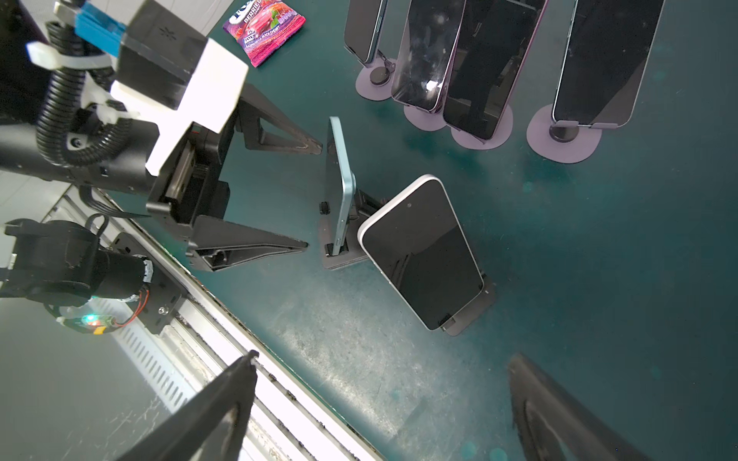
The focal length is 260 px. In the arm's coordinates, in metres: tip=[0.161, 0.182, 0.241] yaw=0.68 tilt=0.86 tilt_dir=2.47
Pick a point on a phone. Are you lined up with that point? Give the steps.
Phone: at (411, 236)
Going straight down, the gripper lands at: (427, 340)
Error right in the image ~ 0.004 m
Error up in the image ~ 0.074 m
Image right, in the arm's axes = (cos(yaw), sin(yaw)) = (cos(0.68), sin(0.68)) = (0.778, 0.629)
Image up, in the arm's axes = (-sin(yaw), cos(yaw)) = (-0.629, 0.778)
Move = error right * image right + error up * image up = 0.004 * (0.778, 0.629) + 0.074 * (-0.629, 0.778) = (-0.043, 0.060) m
Goal = tip + move = (0.161, 0.182) + (-0.043, 0.060) = (0.118, 0.242) m
Length of the move = sqrt((-0.043)**2 + 0.060**2) = 0.074 m
Lined up (within 0.02 m)? 0.074 >= 0.02, so no
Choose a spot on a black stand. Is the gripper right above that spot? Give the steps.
Black stand: at (331, 264)
Going straight down, the gripper lands at: (427, 340)
Error right in the image ~ -0.124 m
Error up in the image ~ 0.090 m
Image right, in the arm's axes = (cos(yaw), sin(yaw)) = (cos(0.68), sin(0.68)) = (0.778, 0.629)
Image up, in the arm's axes = (-sin(yaw), cos(yaw)) = (-0.629, 0.778)
Move = error right * image right + error up * image up = -0.124 * (0.778, 0.629) + 0.090 * (-0.629, 0.778) = (-0.153, -0.008) m
Goal = tip + move = (0.161, 0.182) + (-0.153, -0.008) = (0.008, 0.174) m
Length of the move = sqrt((-0.153)**2 + (-0.008)**2) = 0.153 m
Lined up (within 0.02 m)? 0.153 >= 0.02, so no
